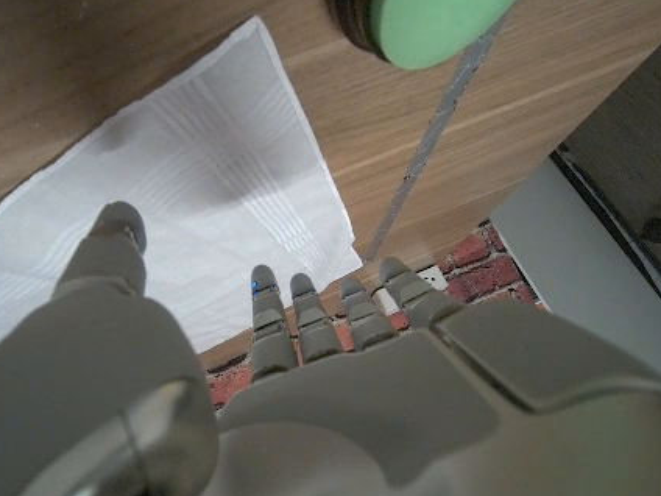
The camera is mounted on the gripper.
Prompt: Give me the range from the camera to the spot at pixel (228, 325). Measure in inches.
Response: 19.0 inches.

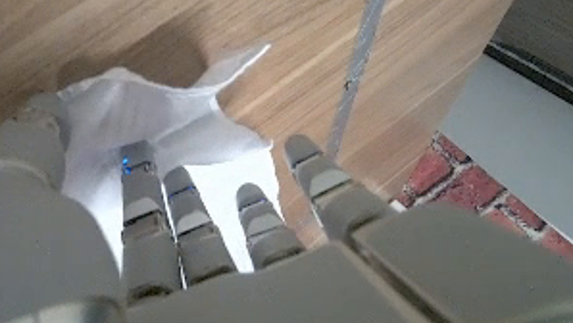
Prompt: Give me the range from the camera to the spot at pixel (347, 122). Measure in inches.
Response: 10.7 inches.

